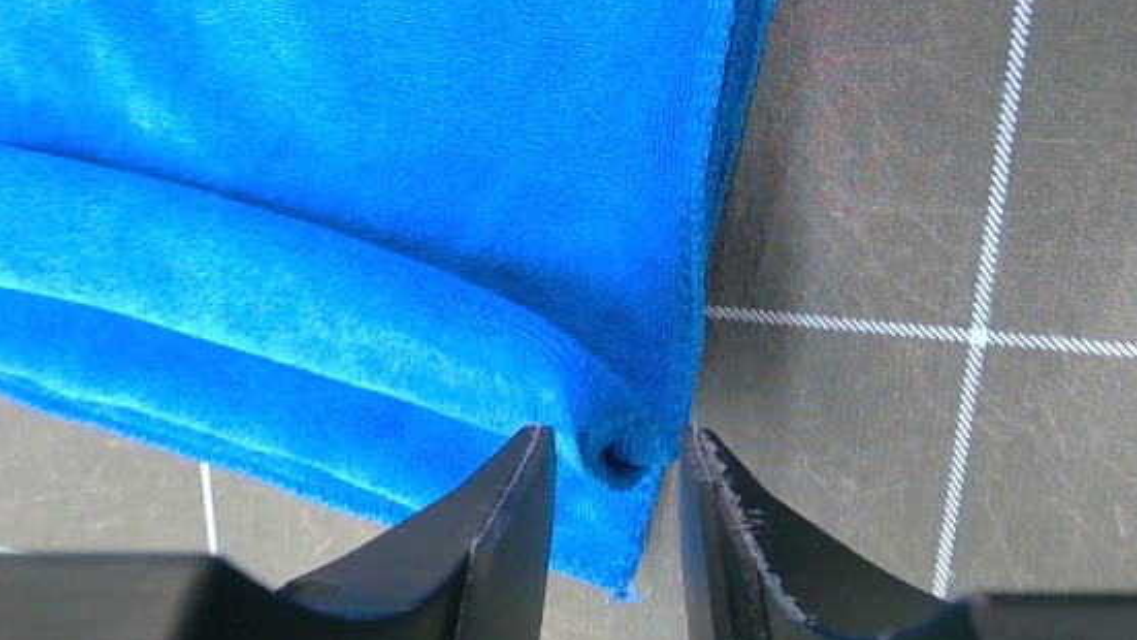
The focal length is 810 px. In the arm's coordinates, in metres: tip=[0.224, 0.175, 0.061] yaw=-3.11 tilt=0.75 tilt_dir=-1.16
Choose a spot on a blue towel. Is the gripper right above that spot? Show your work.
Blue towel: pixel (351, 149)
Where the gripper would land: (644, 425)
Offset right in the picture ≈ -0.077 m
Offset up in the picture ≈ 0.057 m
Picture right, in the arm's axes = (cos(yaw), sin(yaw)) = (cos(-3.11), sin(-3.11)) = (-1.000, -0.032)
Picture up, in the arm's axes = (-sin(yaw), cos(yaw)) = (0.032, -1.000)
Move = offset right · picture right + offset up · picture up = -0.077 · (-1.000, -0.032) + 0.057 · (0.032, -1.000) = (0.079, -0.055) m
Goal = tip + move = (0.224, 0.175) + (0.079, -0.055) = (0.303, 0.120) m
Distance to move = √(0.079² + (-0.055)²) = 0.096 m
Lined up (within 0.02 m)? 0.096 ≥ 0.02, so no
